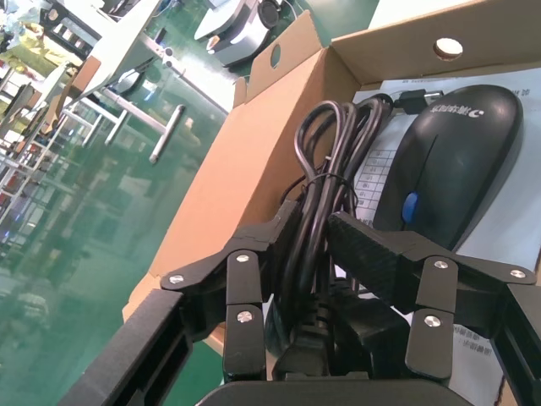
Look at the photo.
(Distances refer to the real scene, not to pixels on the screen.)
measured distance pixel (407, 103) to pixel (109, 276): 2.6 metres
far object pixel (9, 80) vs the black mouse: pixel (9, 80)
